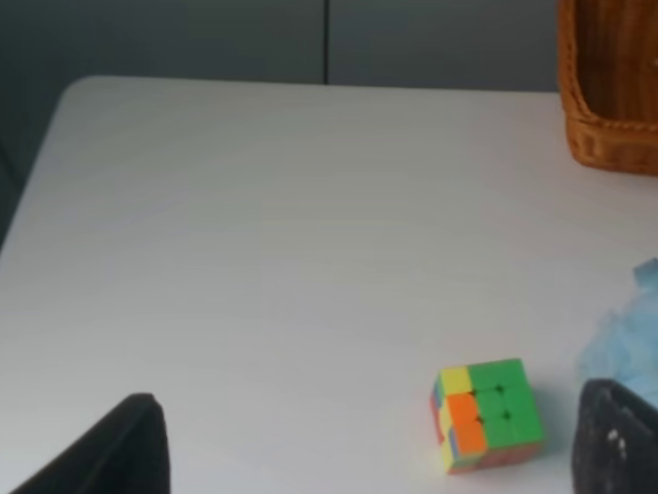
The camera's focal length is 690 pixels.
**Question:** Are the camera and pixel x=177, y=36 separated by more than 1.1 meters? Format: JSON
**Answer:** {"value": false}

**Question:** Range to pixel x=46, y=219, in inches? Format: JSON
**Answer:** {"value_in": 22.5}

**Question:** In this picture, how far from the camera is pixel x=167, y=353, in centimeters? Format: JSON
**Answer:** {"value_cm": 51.2}

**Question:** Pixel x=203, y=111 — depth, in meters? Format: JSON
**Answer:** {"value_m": 0.639}

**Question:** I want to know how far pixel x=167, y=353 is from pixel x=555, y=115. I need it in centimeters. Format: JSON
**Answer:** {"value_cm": 40.9}

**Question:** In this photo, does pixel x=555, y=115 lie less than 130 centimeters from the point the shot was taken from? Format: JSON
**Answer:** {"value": true}

